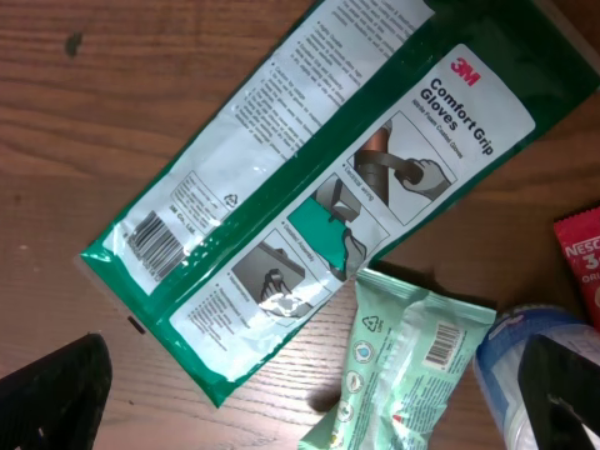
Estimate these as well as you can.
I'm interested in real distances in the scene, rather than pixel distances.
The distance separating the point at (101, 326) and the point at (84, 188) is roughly 100 millimeters.
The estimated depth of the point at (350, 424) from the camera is 242 millimeters.
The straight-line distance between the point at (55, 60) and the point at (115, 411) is 250 millimeters.
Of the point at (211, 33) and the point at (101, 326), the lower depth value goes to the point at (211, 33).
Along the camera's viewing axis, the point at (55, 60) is 259 millimeters out.
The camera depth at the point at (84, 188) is 274 millimeters.
